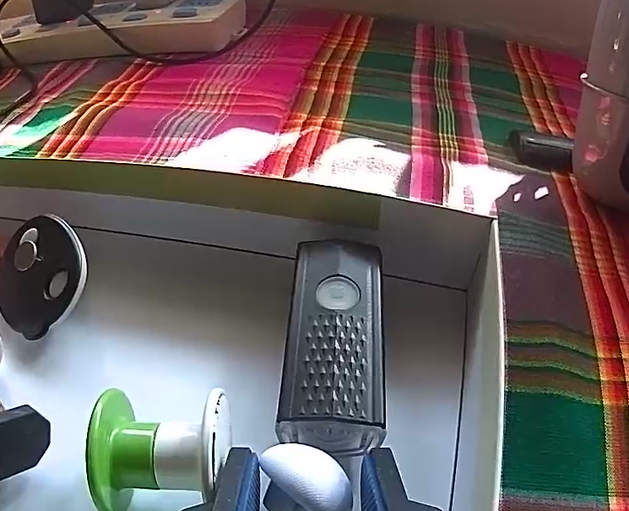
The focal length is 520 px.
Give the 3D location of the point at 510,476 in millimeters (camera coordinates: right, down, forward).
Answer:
(58, 63, 134)

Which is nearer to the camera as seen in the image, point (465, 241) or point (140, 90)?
point (465, 241)

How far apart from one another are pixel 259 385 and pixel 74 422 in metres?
0.059

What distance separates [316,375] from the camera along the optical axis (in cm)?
13.0

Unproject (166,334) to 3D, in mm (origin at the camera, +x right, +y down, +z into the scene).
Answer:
(-49, 25, 165)

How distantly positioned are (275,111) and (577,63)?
11.16 inches

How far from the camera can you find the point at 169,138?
0.258m

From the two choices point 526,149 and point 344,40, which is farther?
point 344,40

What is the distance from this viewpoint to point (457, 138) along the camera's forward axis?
0.270 m

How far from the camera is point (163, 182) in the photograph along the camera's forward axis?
179 mm

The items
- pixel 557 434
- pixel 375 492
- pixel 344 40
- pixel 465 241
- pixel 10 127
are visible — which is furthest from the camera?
pixel 344 40

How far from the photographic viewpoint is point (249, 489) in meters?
0.097

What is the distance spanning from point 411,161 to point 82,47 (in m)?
0.280

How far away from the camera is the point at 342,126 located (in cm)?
26.7

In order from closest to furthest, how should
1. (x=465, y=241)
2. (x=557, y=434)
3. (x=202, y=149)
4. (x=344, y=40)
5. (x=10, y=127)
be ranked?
(x=557, y=434), (x=465, y=241), (x=202, y=149), (x=10, y=127), (x=344, y=40)

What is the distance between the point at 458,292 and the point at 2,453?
155mm

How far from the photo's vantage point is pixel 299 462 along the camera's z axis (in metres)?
0.110

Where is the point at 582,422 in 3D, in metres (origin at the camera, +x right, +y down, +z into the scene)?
(0.088, 0.051, 0.147)

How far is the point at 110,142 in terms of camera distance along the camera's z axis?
0.258 metres

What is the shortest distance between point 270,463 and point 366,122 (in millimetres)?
206

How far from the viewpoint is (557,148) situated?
10.11 inches

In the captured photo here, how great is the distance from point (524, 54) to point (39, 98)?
37.2cm
